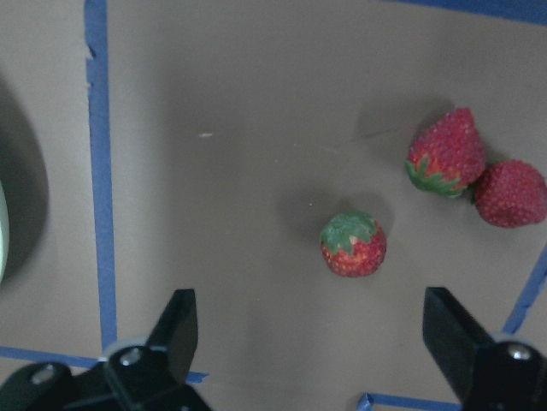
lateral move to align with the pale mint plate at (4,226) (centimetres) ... left: 14.1
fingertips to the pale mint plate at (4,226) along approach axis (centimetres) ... 2.9
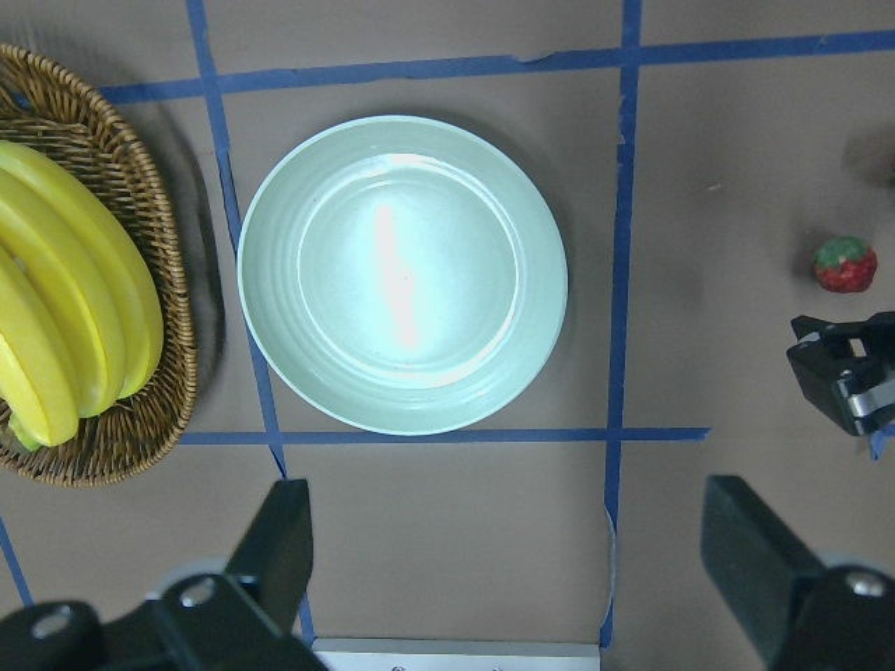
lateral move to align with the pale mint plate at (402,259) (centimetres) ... left: 5.1
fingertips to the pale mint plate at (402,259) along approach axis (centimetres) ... 25.2
